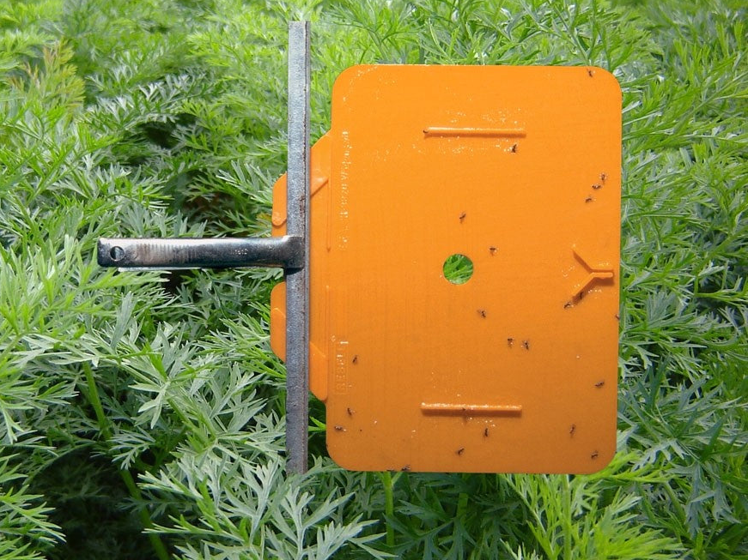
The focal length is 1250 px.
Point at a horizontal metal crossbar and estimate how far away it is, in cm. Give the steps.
Position in the image: (201, 252)
Endpoints: (98, 254), (302, 252)
Apparent size = sqrt((302 - 98)^2 + (254 - 252)^2) = 204 px
Physical size ≈ 9.7 cm
Distance = focal length * physical size / apparent size = 1250 * 9.7 / 204 = 59.4 cm
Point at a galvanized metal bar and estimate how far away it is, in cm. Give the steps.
Position in the image: (296, 231)
Endpoints: (296, 471), (300, 21)
Apparent size = sqrt((300 - 296)^2 + (471 - 21)^2) = 450 px
Physical size ≈ 22.0 cm
Distance = focal length * physical size / apparent size = 1250 * 22.0 / 450 = 61.1 cm
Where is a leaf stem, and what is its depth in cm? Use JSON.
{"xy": [124, 472], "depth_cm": 77.4}
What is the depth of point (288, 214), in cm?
61.1
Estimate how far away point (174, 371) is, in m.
0.70
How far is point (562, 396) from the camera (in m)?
0.61
